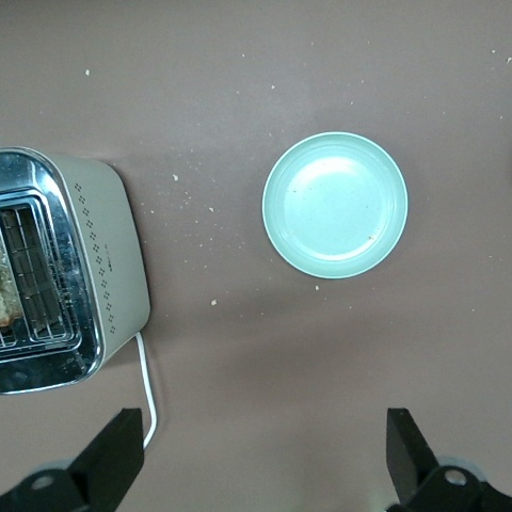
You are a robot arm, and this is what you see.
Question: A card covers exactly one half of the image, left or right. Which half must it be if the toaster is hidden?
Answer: left

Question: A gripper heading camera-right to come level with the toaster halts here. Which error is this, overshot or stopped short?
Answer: overshot

